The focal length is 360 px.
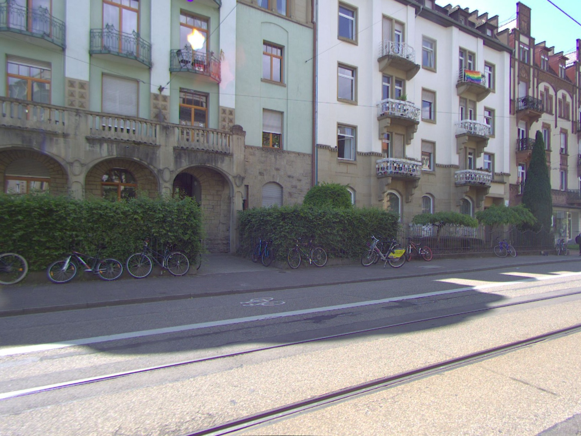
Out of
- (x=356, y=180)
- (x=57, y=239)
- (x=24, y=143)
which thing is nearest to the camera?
(x=57, y=239)

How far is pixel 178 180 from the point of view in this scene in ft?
57.3

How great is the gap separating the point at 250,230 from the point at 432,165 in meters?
17.1

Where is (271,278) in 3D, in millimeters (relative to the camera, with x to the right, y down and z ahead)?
(-538, 1597, 9747)

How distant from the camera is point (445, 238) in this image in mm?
22427

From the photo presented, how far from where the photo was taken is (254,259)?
13.5 m

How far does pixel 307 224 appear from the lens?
12770mm

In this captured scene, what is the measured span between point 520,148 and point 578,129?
1205 cm

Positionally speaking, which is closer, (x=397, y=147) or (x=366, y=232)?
(x=366, y=232)

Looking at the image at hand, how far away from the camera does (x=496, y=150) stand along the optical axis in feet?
98.6

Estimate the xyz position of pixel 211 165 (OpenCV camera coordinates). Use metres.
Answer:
(-3.41, -2.14, 15.28)

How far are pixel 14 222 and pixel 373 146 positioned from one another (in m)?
18.7

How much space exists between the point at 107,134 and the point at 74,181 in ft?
6.44

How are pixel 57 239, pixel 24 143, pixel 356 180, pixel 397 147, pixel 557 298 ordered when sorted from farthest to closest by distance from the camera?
pixel 397 147 → pixel 356 180 → pixel 24 143 → pixel 57 239 → pixel 557 298

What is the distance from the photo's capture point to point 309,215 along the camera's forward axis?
1275cm

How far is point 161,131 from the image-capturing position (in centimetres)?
1400

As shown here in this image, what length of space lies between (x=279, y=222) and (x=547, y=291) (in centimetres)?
773

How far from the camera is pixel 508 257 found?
56.2 ft

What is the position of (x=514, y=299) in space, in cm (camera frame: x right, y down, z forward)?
(459, 162, 742)

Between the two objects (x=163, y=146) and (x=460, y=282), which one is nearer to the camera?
(x=460, y=282)

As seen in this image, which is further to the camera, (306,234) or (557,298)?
(306,234)

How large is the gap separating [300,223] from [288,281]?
12.0ft

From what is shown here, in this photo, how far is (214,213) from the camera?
16677 millimetres
